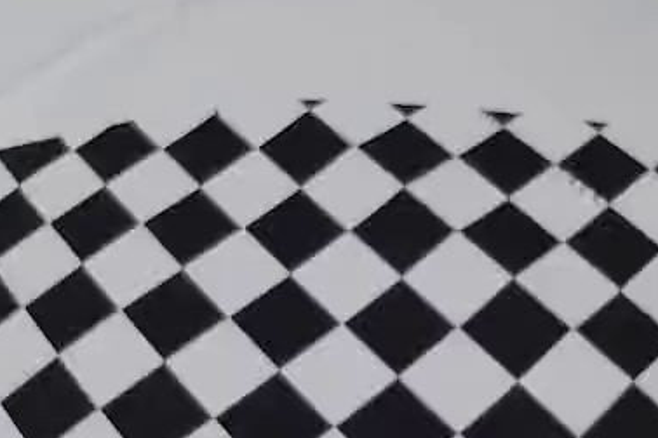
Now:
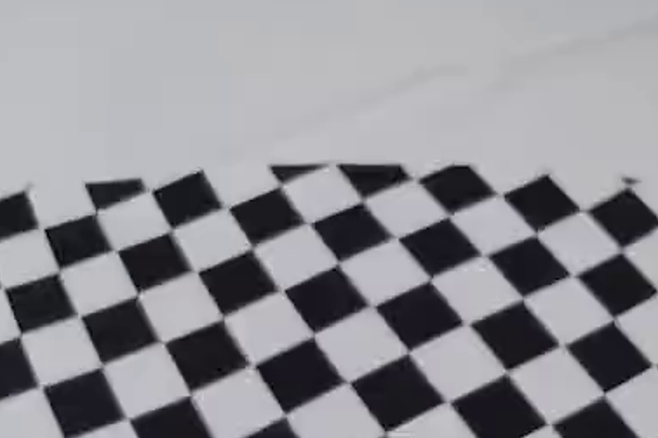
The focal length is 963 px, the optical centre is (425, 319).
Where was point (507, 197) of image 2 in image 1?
[168, 151]
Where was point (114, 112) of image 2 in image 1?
out of view
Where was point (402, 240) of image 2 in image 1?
[54, 225]
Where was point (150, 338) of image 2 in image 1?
out of view
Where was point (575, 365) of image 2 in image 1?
[244, 339]
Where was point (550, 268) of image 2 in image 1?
[215, 225]
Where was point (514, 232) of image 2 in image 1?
[174, 190]
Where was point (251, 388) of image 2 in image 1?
out of view
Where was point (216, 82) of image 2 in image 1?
out of view
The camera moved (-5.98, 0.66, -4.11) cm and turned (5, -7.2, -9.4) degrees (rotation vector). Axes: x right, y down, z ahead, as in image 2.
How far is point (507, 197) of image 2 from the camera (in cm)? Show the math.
Same point in image 1: (168, 151)
Lens distortion: too large to triangulate
Depth ≈ 31.2 cm
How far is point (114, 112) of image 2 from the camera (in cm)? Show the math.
Same point in image 1: out of view, so can't triangulate
Depth ≈ 33.0 cm
